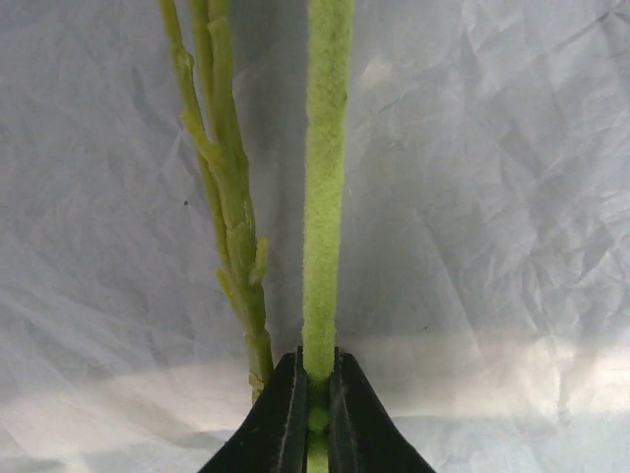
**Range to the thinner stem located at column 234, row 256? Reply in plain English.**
About 3.2 in.

